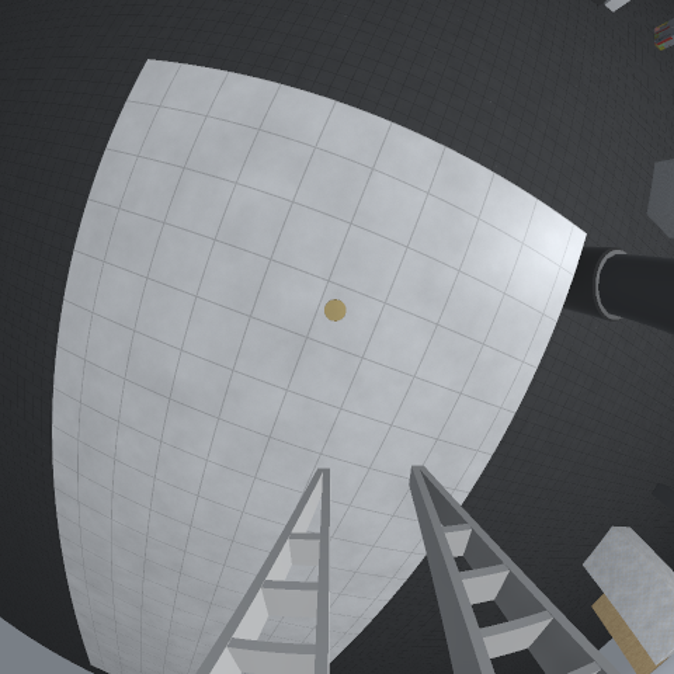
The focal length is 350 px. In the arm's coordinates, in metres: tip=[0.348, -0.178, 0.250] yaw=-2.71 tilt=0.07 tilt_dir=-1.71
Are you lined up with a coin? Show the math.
Coin: at (334, 309)
Spot straight below the gripper: (333, 319)
Error right in the image ≈ 0.002 m
Error up in the image ≈ 0.008 m
Image right, in the arm's axes = (cos(yaw), sin(yaw)) = (cos(-2.71), sin(-2.71)) = (-0.908, -0.418)
Image up, in the arm's axes = (-sin(yaw), cos(yaw)) = (0.418, -0.908)
Move = error right * image right + error up * image up = 0.002 * (-0.908, -0.418) + 0.008 * (0.418, -0.908) = (0.002, -0.008) m
New position = tip + move = (0.348, -0.178) + (0.002, -0.008) = (0.350, -0.186) m
Distance to move = sqrt(0.002^2 + (-0.008)^2) = 0.008 m
Lined up (within 0.02 m)? 0.008 < 0.02, so yes
